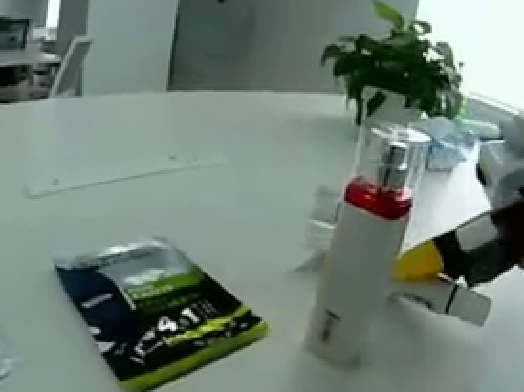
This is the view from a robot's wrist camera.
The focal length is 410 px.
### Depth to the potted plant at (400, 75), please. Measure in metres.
0.917 metres

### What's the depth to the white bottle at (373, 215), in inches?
9.0 inches

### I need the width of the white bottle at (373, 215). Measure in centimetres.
4.1 centimetres

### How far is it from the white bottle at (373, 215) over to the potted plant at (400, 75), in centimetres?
83.6 centimetres

